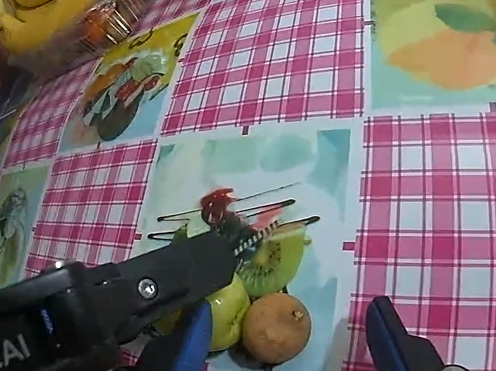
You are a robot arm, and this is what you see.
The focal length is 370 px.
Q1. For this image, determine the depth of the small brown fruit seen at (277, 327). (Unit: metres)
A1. 0.13 metres

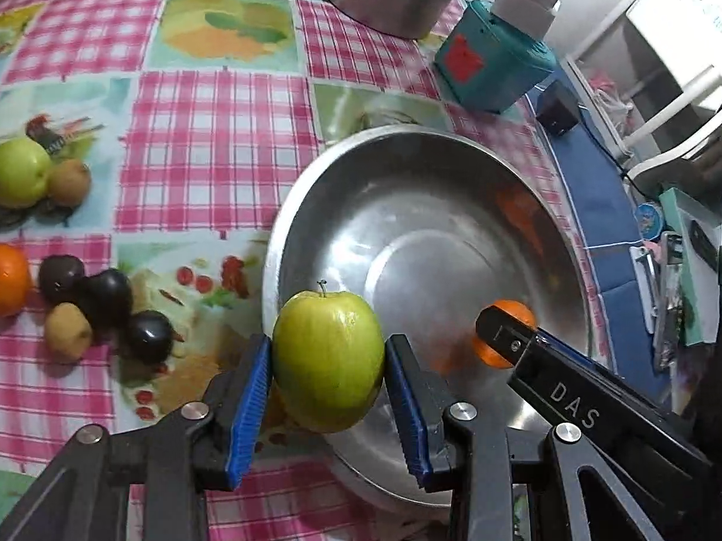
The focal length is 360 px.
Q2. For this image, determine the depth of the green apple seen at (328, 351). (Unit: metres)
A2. 0.10 metres

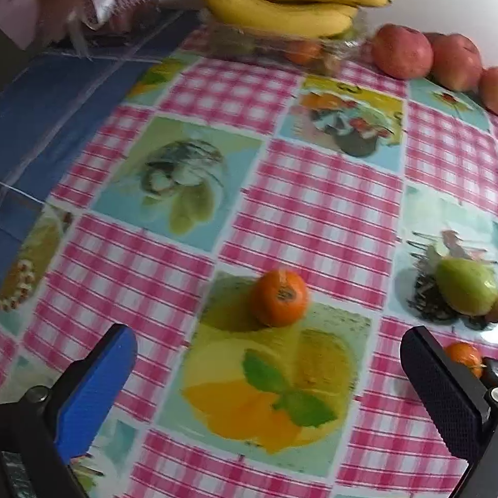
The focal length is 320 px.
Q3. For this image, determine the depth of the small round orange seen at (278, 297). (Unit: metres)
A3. 0.18 metres

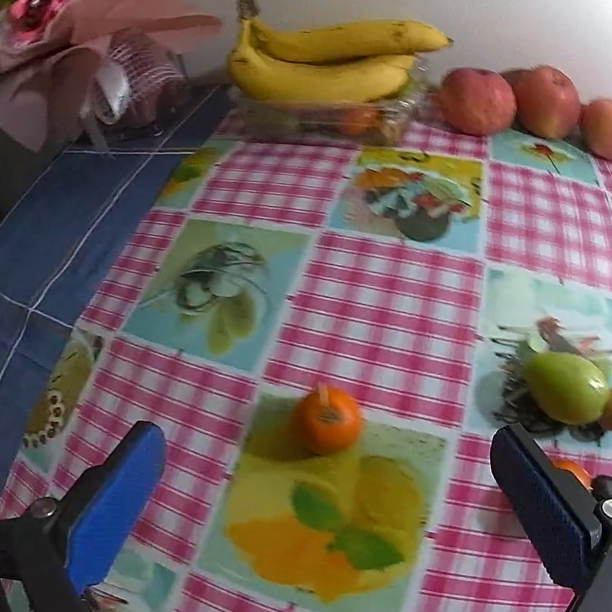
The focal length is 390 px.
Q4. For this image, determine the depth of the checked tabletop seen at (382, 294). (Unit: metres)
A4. 0.26 metres

